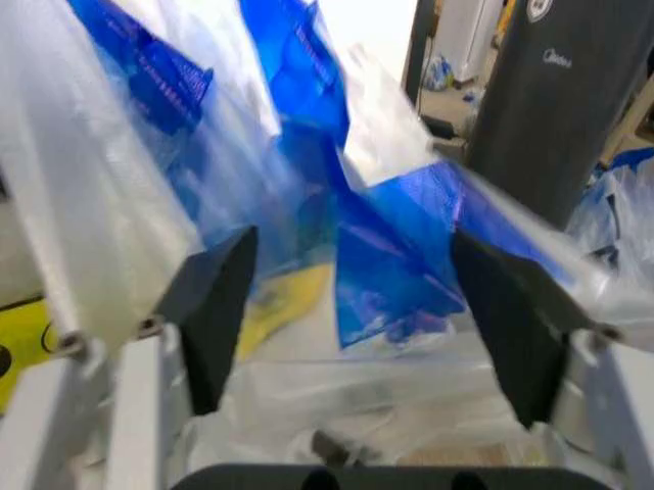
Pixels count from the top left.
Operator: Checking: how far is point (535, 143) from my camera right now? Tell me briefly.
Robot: 56 cm.
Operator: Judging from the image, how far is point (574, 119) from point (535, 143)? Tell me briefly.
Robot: Best guess: 6 cm.
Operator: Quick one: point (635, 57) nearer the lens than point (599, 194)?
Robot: yes
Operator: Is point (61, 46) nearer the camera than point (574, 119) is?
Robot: yes
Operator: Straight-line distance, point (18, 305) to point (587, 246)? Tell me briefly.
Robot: About 75 cm, straight-line.
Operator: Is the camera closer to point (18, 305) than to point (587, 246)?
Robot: yes
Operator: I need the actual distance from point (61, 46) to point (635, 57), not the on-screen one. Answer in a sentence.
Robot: I get 70 cm.
